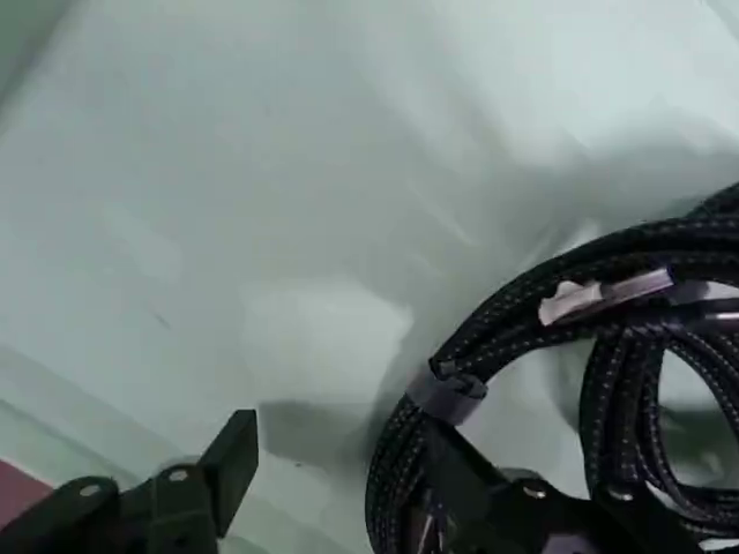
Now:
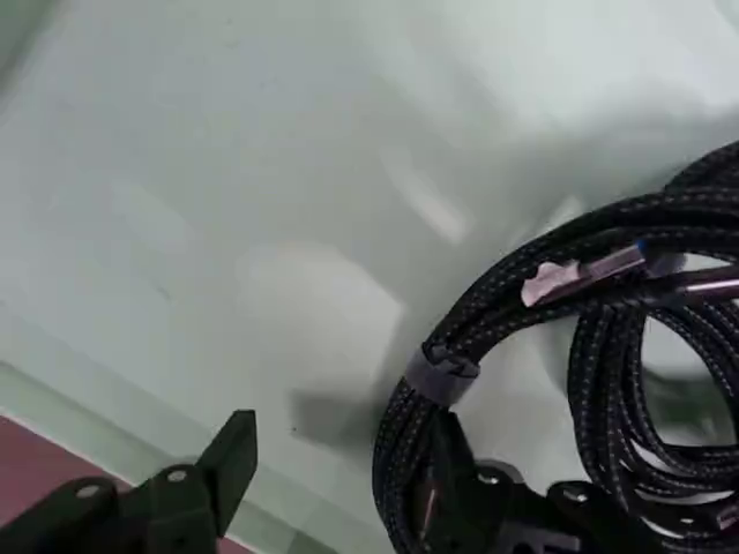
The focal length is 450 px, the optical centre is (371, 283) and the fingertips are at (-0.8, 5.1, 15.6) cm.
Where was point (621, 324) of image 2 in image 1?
[640, 352]
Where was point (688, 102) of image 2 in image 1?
[709, 132]
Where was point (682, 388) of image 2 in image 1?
[694, 425]
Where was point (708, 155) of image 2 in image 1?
[733, 187]
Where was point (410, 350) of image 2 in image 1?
[414, 367]
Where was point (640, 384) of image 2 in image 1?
[656, 417]
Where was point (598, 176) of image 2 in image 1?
[613, 202]
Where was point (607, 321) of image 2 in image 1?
[625, 348]
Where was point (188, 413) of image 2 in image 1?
[172, 440]
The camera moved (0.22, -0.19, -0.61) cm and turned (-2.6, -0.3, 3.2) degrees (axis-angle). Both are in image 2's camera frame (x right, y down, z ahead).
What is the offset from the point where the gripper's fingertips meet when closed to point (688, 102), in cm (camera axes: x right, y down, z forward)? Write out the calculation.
Same point in image 1: (709, 132)
Lens distortion: small
Corrected for the turn = (709, 132) rotated by (2.6, 0.3, -3.2) degrees = (709, 89)
Parallax in x = 709 - 688 = 21 px
Pixels from centre = 709 - 371 = 338 px
Depth = (focal length * move right - pixels from centre * move ahead) / parallax = (450 * 0.22 - 338 * (-0.61)) / 21 = (99 - (-206.18)) / 21 = 305.18 / 21 = 14.5 cm
Right of the camera ≈ 10.4 cm
Down from the camera ≈ -5.9 cm
Offset = (right, down, depth) - fingertips = (10.4, -5.9, 14.5) - (-0.8, 5.1, 15.6) = (11.2, -11.0, -1.1) cm
Between the fingers? no
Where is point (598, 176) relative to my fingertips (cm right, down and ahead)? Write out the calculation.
Same point in image 1: (613, 202)
Lens distortion: small
Corrected for the turn = (613, 202) rotated by (2.6, 0.3, -3.2) degrees = (613, 167)
Parallax in x = 613 - 598 = 15 px
Pixels from centre = 613 - 371 = 242 px
Depth = (focal length * move right - pixels from centre * move ahead) / parallax = (450 * 0.22 - 242 * (-0.61)) / 15 = (99 - (-147.62)) / 15 = 246.62 / 15 = 16.4 cm
Right of the camera = (x - centre x) * depth / focal length = (598 - 371) * 16.4 / 450 = 8.3 cm
Down from the camera = (y - centre y) * depth / focal length = (176 - 283) * 16.4 / 450 = -3.9 cm
Offset = (right, down, depth) - fingertips = (8.3, -3.9, 16.4) - (-0.8, 5.1, 15.6) = (9.1, -9.0, 0.8) cm
Between the fingers? no
